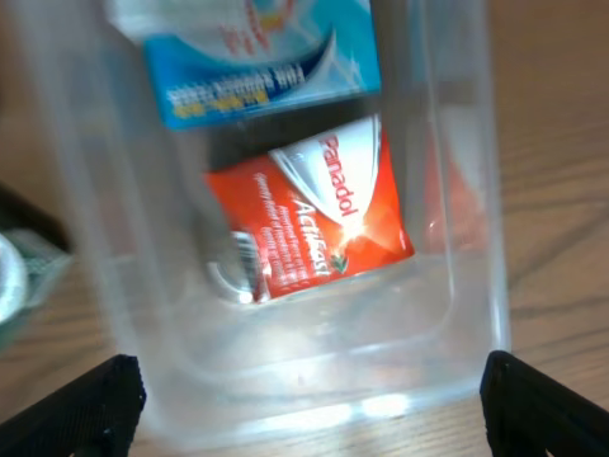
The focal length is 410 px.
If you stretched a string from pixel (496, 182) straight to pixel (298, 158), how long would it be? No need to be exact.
0.12 metres
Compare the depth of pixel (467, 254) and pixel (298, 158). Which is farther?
pixel (467, 254)
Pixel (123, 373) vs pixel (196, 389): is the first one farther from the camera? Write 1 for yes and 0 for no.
0
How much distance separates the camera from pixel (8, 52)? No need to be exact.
0.20 metres
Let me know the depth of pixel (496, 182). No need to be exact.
0.23 metres
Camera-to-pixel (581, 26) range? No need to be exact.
0.22 metres
